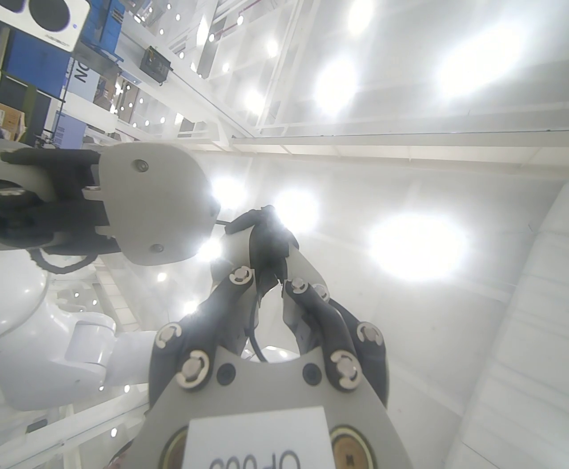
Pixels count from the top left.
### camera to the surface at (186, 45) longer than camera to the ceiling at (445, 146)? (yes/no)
yes

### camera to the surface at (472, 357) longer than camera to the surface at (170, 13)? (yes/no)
no

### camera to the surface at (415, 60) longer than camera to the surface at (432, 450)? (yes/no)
no

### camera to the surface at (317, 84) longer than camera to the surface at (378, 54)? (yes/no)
yes

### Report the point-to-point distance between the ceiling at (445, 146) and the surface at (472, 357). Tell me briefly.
approx 4.10 m

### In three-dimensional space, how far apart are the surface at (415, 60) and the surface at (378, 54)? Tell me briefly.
My estimate is 0.70 m.

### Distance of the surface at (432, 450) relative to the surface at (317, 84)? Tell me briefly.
My estimate is 8.29 m.

